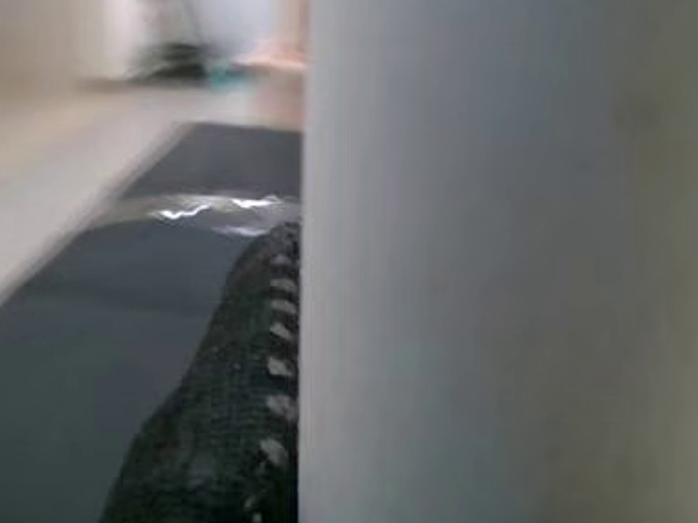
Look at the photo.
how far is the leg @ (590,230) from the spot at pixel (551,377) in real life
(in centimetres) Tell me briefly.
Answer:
Around 1.3 centimeters.
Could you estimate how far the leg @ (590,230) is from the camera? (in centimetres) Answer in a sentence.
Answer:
Its depth is about 5.3 centimeters.
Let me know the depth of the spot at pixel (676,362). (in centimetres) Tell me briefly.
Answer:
Looks like 5.7 centimeters.
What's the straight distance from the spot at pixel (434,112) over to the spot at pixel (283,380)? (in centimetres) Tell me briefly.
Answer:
Estimated: 2.7 centimeters.
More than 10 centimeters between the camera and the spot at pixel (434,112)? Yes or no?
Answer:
no
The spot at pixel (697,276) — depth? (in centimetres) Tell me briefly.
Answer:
Maybe 5.4 centimeters.
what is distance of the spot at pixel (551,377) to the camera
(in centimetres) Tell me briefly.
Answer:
Roughly 5.8 centimeters from the viewpoint.
